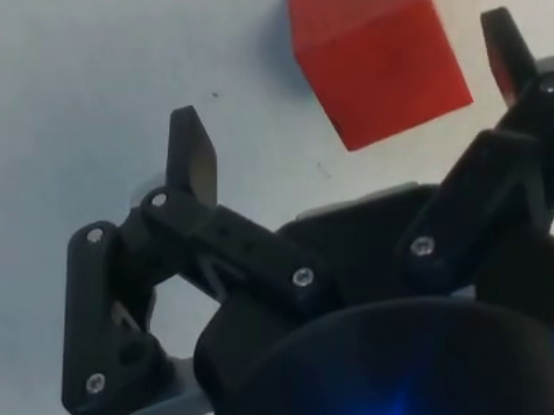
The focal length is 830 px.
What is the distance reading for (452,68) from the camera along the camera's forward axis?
0.953ft

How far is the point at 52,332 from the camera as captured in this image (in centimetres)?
44.7

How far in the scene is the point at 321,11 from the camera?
0.30 meters

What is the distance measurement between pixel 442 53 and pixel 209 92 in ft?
0.35

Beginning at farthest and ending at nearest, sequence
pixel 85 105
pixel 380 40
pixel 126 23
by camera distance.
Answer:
pixel 85 105 > pixel 126 23 > pixel 380 40

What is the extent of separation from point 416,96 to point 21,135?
17.6 centimetres

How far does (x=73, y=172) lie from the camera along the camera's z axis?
378 mm

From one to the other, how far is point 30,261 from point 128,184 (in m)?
0.07

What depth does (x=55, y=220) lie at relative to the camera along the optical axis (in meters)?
0.40

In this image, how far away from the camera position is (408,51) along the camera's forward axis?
28.5cm

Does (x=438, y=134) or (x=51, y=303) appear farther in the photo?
(x=51, y=303)

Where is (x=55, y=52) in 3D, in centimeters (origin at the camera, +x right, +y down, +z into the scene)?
(-9.1, -6.4, 33.8)

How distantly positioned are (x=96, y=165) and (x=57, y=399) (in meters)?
0.18

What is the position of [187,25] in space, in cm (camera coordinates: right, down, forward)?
(-3.6, -7.3, 33.2)

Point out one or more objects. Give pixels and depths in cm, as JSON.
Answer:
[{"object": "cube", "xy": [380, 41], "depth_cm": 28.3}]

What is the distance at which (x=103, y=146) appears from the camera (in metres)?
0.37

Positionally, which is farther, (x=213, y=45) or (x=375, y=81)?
(x=213, y=45)

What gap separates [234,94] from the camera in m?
0.35
